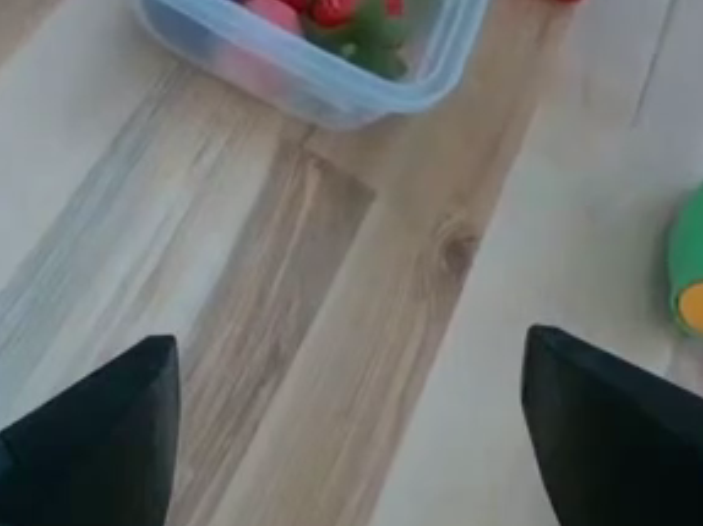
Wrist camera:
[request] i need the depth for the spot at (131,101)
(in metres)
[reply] 0.265 metres.
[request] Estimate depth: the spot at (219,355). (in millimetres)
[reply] 247 millimetres.
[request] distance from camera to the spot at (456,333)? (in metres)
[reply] 0.284 metres.
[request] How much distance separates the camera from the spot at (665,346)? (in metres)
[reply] 0.320 metres.
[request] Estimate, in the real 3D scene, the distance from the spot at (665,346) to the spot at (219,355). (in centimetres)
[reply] 17.7 centimetres.
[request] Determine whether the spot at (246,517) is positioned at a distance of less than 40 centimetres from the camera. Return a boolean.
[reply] True
